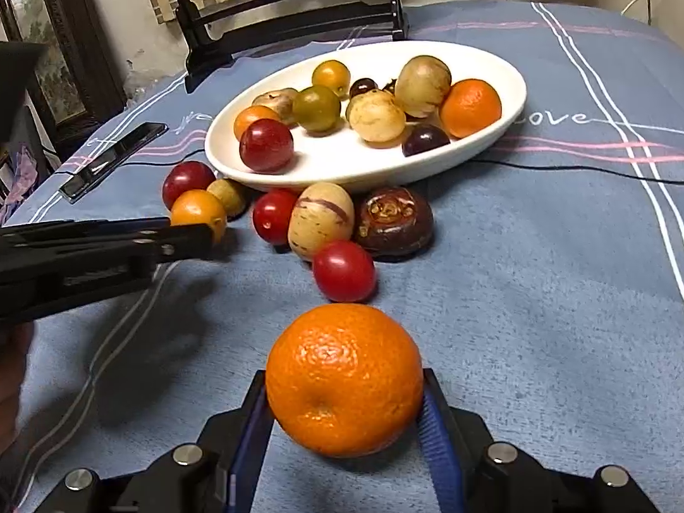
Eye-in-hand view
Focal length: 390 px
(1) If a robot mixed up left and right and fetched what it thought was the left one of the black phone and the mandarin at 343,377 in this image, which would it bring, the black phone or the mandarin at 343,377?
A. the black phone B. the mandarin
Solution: B
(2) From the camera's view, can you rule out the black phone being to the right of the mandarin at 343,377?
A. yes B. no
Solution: A
